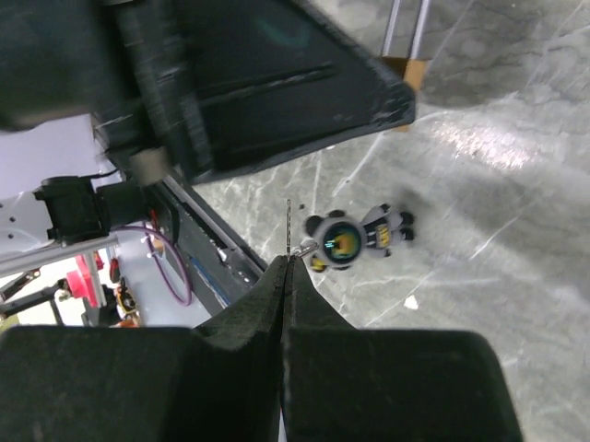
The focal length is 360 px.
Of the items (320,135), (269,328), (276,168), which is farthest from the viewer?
(276,168)

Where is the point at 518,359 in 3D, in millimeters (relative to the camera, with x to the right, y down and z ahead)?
(102, 66, 168)

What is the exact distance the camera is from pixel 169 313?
0.642 meters

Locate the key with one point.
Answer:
(289, 226)

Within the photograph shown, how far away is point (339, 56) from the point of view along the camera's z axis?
11.5 cm

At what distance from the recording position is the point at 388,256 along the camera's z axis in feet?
0.700

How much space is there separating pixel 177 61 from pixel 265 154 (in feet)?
0.123

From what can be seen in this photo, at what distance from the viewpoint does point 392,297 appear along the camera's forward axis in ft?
0.723

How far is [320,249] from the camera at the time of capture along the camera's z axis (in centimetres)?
16.6

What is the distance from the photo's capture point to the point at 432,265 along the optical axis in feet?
0.627

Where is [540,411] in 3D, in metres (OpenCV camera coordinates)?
(0.111, 0.089, 0.166)

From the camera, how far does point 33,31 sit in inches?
3.57

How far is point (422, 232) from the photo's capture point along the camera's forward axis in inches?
7.51

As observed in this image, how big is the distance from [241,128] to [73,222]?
422 mm

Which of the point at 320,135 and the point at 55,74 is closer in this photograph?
the point at 55,74

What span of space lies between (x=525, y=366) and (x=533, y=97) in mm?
120

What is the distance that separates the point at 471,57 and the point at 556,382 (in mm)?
145

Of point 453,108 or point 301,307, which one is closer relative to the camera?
point 301,307

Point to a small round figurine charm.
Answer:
(349,239)
